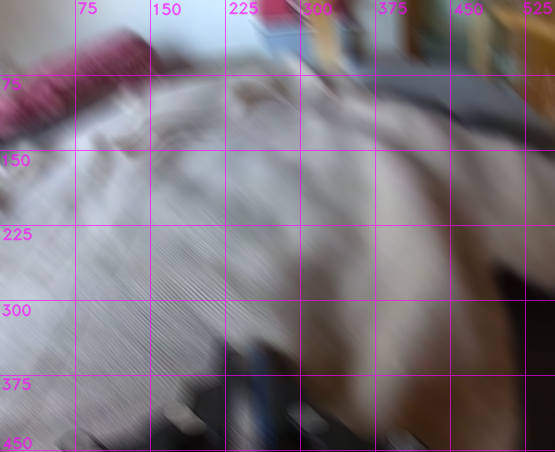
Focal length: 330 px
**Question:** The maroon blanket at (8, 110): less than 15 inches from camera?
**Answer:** Nope.

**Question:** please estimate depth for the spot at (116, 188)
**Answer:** 9.0 inches.

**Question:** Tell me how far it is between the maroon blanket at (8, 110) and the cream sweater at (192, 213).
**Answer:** 48.7 inches.

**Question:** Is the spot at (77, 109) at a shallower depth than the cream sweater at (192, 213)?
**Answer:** Nope.

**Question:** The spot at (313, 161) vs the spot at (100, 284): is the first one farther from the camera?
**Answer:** Yep.

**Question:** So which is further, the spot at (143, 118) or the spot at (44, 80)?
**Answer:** The spot at (44, 80).

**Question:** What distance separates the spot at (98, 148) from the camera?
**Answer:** 10.9 inches.

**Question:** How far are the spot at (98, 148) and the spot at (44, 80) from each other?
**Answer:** 55.1 inches.

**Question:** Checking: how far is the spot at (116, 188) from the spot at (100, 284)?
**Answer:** 3.8 inches.

